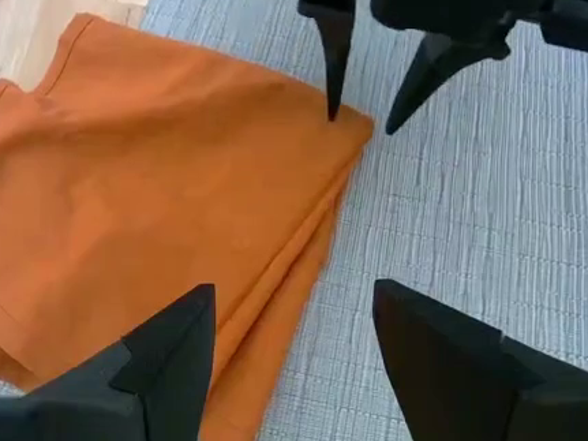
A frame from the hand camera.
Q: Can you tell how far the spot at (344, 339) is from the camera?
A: 26.5 cm
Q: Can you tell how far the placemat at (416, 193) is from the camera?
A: 30.2 cm
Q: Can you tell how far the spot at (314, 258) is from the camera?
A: 27.0 cm
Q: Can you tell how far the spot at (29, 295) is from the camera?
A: 24.4 cm
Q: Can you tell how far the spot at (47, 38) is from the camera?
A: 31.7 cm
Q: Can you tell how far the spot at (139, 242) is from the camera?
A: 25.5 cm
